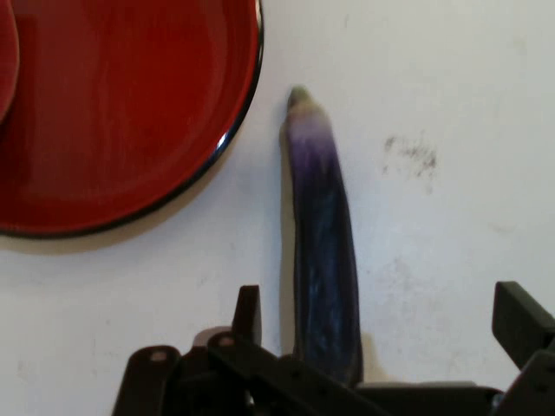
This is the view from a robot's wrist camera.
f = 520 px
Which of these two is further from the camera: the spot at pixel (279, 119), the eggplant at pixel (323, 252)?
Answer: The spot at pixel (279, 119) sits farther back.
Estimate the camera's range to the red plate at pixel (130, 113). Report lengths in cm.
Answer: 34.3 cm.
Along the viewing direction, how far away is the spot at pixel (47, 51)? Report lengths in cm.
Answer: The depth is 34.8 cm.
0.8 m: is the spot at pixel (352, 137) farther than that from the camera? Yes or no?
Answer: no
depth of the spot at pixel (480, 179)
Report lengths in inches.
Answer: Around 13.4 in.
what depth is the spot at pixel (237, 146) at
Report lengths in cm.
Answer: Close to 34.6 cm.
